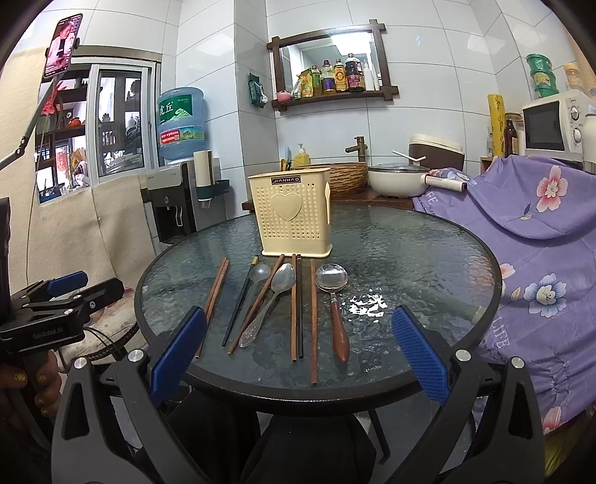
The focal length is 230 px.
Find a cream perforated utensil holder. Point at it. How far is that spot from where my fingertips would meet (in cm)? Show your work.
Where the fingertips would meet: pixel (299, 303), depth: about 12.9 cm
Cream perforated utensil holder: pixel (290, 200), depth: about 39.2 cm
Ahead = object depth - fingertip depth = 39.2 - 12.9 = 26.3 cm
Right of the fingertips: about -1.3 cm
Down from the fingertips: about -10.5 cm
Distance = sqrt(ahead^2 + right^2 + down^2) = sqrt(26.3^2 + (-1.3)^2 + (-10.5)^2) = 28.3 cm
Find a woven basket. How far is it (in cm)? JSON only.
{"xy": [348, 178], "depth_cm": 96.4}
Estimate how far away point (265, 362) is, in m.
0.198
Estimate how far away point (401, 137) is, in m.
1.121
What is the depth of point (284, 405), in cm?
15.1
